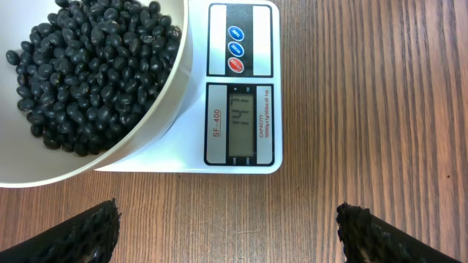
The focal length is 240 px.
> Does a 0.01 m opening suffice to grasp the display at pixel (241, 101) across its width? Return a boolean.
False
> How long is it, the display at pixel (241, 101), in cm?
5.2 cm.
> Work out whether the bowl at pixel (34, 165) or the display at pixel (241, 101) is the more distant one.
The display.
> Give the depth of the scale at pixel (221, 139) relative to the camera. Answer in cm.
19.1 cm.
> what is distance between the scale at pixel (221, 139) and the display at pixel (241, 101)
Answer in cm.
3.5 cm.
